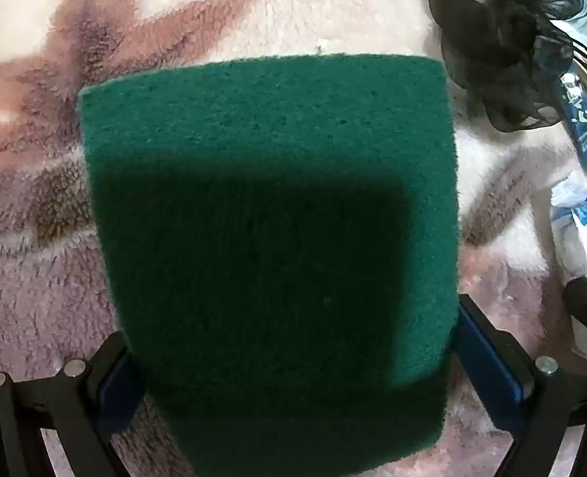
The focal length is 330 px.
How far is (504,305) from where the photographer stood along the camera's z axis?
0.13 m

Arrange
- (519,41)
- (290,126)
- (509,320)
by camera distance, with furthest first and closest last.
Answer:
(509,320)
(519,41)
(290,126)

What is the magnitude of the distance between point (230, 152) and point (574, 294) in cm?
15.5

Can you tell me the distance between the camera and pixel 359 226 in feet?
0.26

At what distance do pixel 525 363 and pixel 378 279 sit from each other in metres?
0.05

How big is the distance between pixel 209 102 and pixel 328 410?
0.299 ft

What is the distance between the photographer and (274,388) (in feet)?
0.29

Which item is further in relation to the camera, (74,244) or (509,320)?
(509,320)

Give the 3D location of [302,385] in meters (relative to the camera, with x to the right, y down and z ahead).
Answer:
(0.002, 0.042, 0.088)

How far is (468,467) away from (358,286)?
0.13 m

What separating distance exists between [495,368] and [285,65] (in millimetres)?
94

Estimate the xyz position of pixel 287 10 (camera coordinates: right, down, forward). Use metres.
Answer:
(-0.005, -0.108, 0.131)

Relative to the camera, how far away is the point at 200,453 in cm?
9.2

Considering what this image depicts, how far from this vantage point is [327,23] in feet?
0.43

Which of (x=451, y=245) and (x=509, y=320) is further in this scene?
(x=509, y=320)

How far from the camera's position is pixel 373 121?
2.93 inches

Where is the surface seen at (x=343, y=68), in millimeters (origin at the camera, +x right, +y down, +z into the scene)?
(12, -40, 71)

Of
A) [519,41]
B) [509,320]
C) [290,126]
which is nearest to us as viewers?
[290,126]

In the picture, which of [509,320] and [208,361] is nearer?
[208,361]

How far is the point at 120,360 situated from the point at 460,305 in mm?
106

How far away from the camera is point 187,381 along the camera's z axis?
0.09 metres

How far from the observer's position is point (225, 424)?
0.09 m

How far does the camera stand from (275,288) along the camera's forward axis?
0.266 feet
